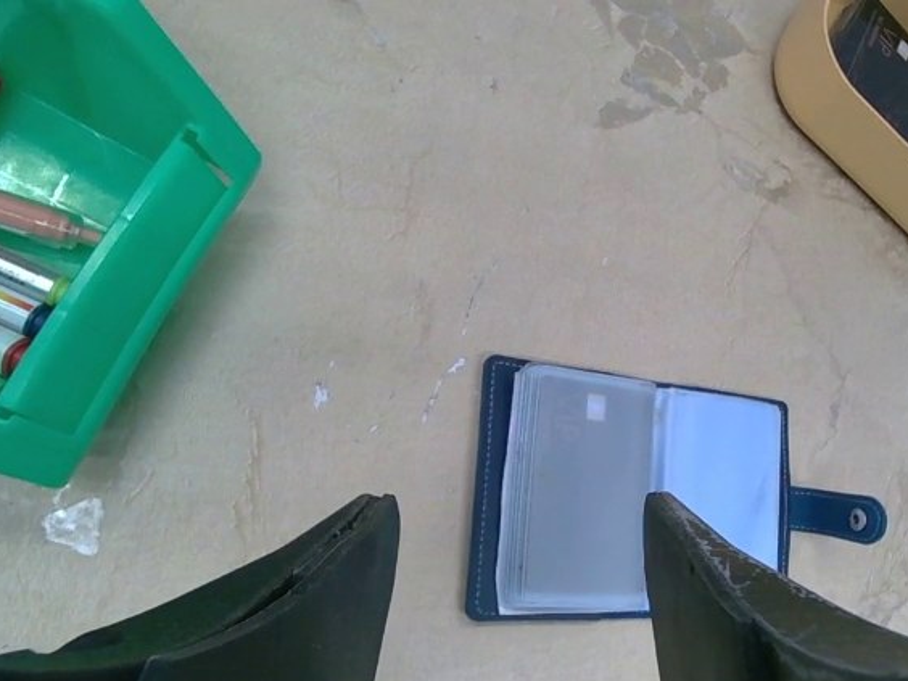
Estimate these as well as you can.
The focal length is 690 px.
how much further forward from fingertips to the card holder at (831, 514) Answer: about 94 millimeters
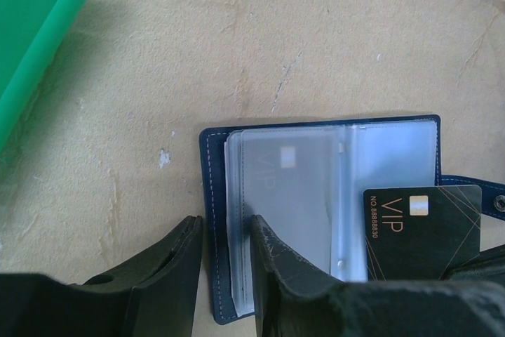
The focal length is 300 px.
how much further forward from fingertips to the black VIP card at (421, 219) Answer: about 6 millimeters
